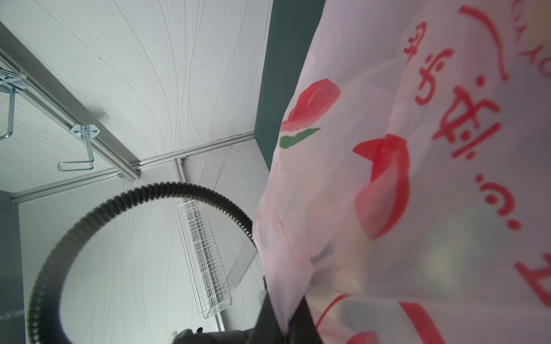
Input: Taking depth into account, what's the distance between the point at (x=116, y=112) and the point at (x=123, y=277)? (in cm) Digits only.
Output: 57.0
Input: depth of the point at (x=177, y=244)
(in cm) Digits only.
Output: 79.5
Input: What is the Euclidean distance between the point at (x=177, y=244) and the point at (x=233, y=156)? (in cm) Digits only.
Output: 44.6
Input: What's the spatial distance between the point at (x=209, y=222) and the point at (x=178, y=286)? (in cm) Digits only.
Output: 24.7
